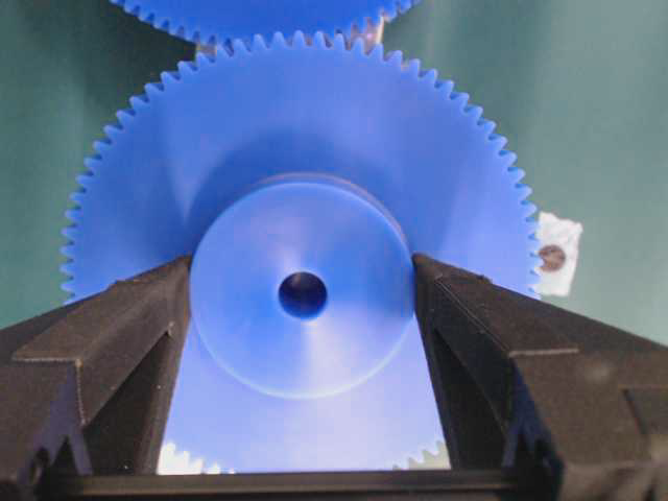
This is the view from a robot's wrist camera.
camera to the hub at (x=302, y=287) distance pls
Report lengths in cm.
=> It's roughly 16.7cm from the lens.
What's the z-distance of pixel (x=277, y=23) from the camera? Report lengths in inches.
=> About 6.9in from the camera.
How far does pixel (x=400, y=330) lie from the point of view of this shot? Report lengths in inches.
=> Somewhere near 6.3in.
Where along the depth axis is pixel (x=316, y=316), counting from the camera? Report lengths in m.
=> Estimated at 0.159m.
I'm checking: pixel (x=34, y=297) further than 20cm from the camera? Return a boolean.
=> true
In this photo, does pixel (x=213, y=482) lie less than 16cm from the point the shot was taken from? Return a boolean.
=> true
